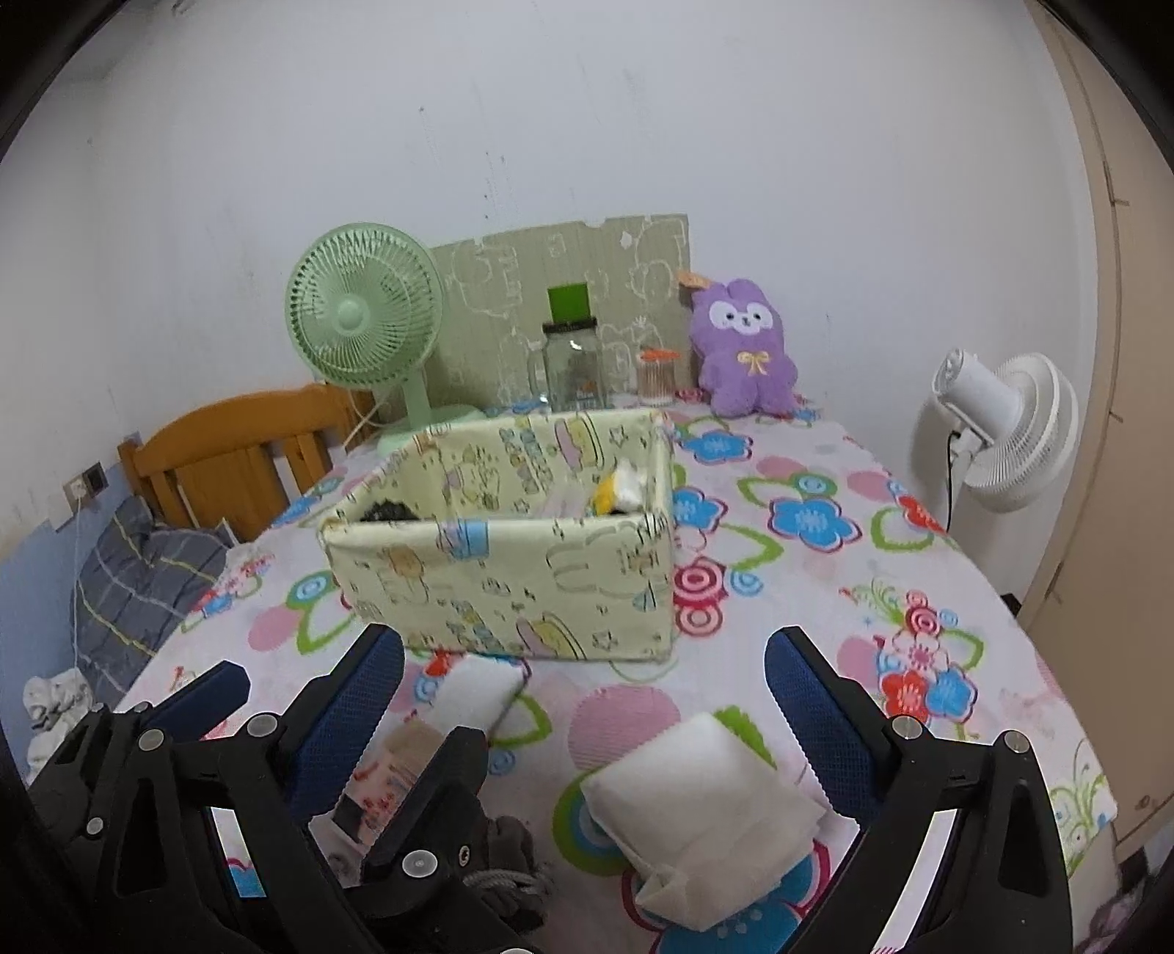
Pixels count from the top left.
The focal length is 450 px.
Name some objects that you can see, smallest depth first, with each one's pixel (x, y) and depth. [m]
1. folded white cloth: [709, 828]; 0.132 m
2. green desk fan: [365, 302]; 0.434 m
3. purple plush toy: [737, 335]; 0.539 m
4. glass jar: [570, 357]; 0.546 m
5. green patterned board: [497, 285]; 0.633 m
6. wooden headboard: [215, 462]; 0.771 m

